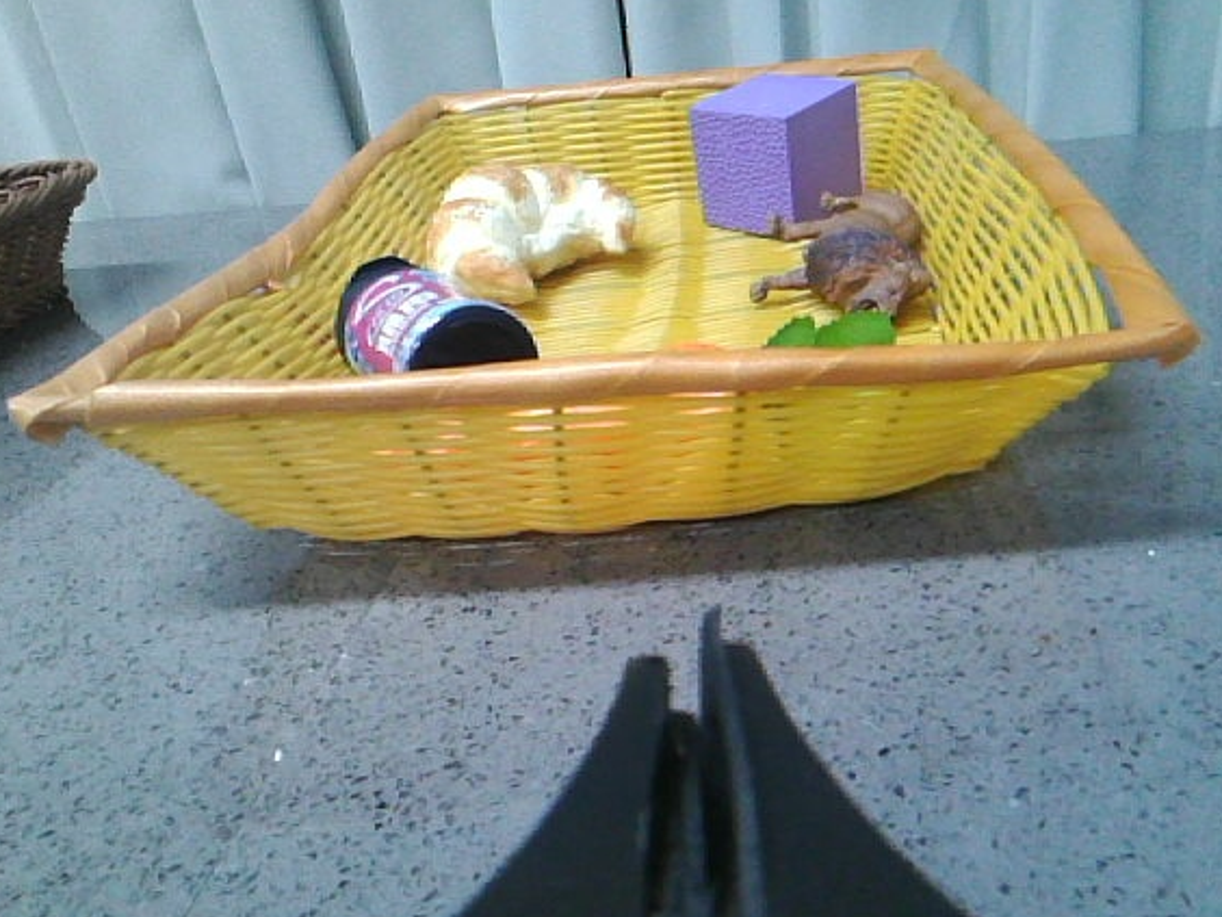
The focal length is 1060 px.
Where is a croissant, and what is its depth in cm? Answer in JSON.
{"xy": [510, 226], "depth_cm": 48.1}
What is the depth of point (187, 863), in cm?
21.7
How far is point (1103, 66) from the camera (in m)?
0.690
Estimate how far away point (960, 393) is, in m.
0.261
